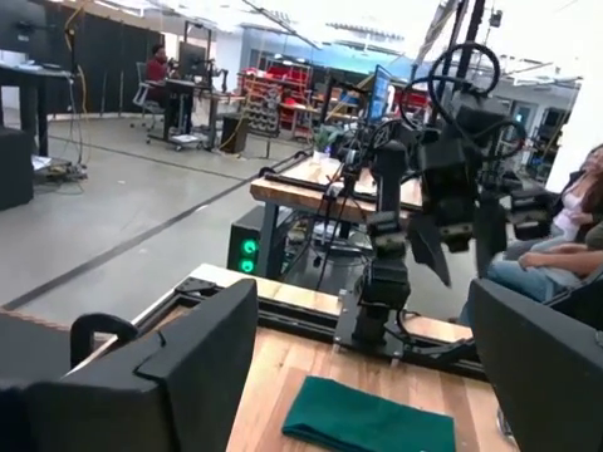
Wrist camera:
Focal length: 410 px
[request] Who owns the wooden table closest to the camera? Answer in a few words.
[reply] Can't tell from the photo.
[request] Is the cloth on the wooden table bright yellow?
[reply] No, the cloth is dark green.
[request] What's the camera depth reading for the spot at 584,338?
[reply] 0.07 m
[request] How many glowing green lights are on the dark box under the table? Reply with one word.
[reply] Two
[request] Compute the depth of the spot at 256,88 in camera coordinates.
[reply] 5.61 m
